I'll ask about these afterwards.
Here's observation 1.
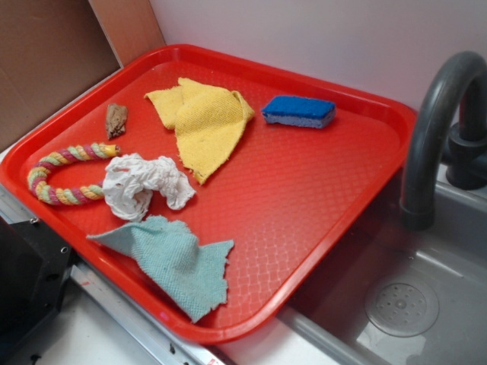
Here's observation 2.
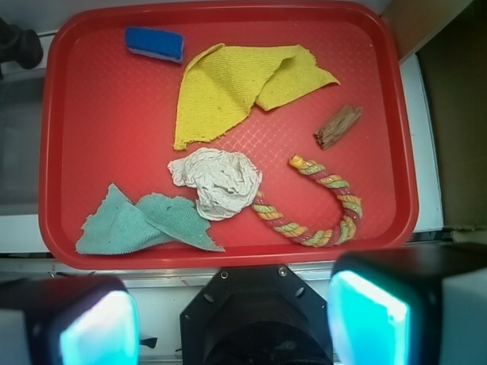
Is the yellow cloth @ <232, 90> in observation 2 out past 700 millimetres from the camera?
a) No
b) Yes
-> a) No
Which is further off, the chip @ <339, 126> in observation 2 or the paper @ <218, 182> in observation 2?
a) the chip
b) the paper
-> a) the chip
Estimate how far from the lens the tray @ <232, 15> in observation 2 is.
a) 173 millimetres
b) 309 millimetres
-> b) 309 millimetres
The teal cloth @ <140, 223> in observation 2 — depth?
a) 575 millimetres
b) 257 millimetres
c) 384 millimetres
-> b) 257 millimetres
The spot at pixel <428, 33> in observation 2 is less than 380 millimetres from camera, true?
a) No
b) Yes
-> b) Yes
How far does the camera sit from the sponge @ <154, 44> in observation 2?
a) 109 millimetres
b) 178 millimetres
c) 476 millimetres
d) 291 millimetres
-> d) 291 millimetres
